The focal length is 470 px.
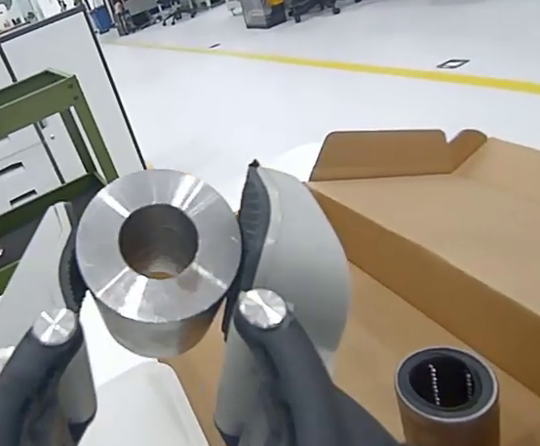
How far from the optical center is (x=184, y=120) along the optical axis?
277.7 cm

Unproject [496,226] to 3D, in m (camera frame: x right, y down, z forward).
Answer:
(0.184, 0.003, 0.423)

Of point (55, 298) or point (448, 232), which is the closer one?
point (55, 298)

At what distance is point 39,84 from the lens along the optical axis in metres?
1.06

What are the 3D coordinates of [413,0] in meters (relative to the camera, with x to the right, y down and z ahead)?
(1.074, -1.691, 3.693)

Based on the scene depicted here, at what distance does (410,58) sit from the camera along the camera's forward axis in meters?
2.68

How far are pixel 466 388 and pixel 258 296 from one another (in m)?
0.24

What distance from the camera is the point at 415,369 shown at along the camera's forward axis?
0.29 meters

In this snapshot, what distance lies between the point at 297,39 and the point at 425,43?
1.12 m

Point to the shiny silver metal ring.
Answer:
(156, 278)

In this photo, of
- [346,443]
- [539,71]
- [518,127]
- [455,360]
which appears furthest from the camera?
[539,71]

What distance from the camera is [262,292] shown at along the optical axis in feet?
0.31

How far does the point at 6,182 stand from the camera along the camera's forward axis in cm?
171.8

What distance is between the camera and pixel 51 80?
1.05 metres

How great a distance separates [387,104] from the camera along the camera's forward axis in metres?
2.24

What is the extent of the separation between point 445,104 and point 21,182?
1.82 m

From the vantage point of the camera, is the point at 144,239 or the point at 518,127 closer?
the point at 144,239

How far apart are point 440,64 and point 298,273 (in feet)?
8.73
